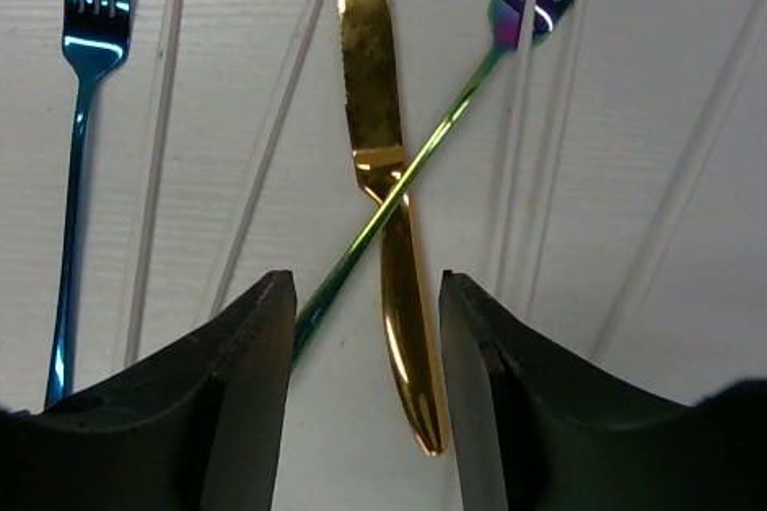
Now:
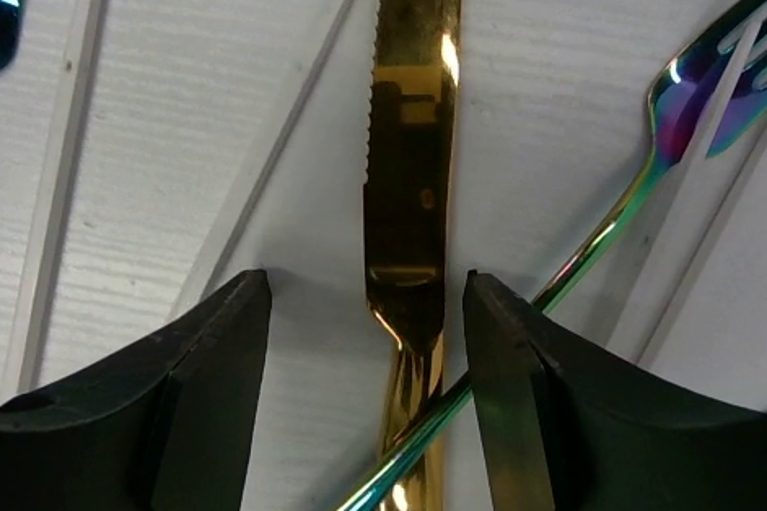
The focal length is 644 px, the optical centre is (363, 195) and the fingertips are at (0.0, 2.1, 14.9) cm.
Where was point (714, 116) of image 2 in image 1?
[530, 19]
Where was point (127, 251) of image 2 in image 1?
[199, 175]
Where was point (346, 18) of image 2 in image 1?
[321, 4]
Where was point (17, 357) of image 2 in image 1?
[130, 281]
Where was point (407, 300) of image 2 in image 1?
[382, 173]
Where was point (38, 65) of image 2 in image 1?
[142, 56]
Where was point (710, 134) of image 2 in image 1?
[529, 31]
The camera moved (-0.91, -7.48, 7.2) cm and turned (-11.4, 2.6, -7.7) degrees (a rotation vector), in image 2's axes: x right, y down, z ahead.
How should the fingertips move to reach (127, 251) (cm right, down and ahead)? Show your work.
Same point in image 1: (199, 175)
Lens distortion: small
Without the rotation = (199, 175) rotated by (11.4, -2.6, 7.7) degrees = (175, 18)
Shift in y = 18 − 251 = -233 px
Pixels from centre = 18 − 195 = -177 px
Depth = (focal length × move down − pixels from centre × move ahead) / shift = (644 × (-7.48) − (-177) × 7.2) / (-233) = (-4817.12 − (-1274.4)) / (-233) = -3542.72 / (-233) = 15.2 cm
Right of the camera = (x − centre x) × depth / focal length = (127 − 363) × 15.2 / 644 = -5.6 cm
Down from the camera = (y − centre y) × depth / focal length = (251 − 195) × 15.2 / 644 = 1.3 cm
From the fingertips = (right, down, depth) − fingertips = (-5.6, 1.3, 15.2) − (0.0, 2.1, 14.9) = (-5.6, -0.8, 0.3) cm
Between the fingers? no
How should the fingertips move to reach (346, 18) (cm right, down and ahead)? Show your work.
Same point in image 1: (321, 4)
Lens distortion: small
Without the rotation = (321, 4) rotated by (11.4, -2.6, 7.7) degrees = (324, -153)
Shift in y = -153 − 18 = -171 px
Pixels from centre = -153 − 195 = -348 px
Depth = (focal length × move down − pixels from centre × move ahead) / shift = (644 × (-7.48) − (-348) × 7.2) / (-171) = (-4817.12 − (-2505.6)) / (-171) = -2311.52 / (-171) = 13.5 cm
Right of the camera = (x − centre x) × depth / focal length = (346 − 363) × 13.5 / 644 = -0.4 cm
Down from the camera = (y − centre y) × depth / focal length = (18 − 195) × 13.5 / 644 = -3.7 cm
From the fingertips = (right, down, depth) − fingertips = (-0.4, -3.7, 13.5) − (0.0, 2.1, 14.9) = (-0.4, -5.8, -1.4) cm
Between the fingers? no
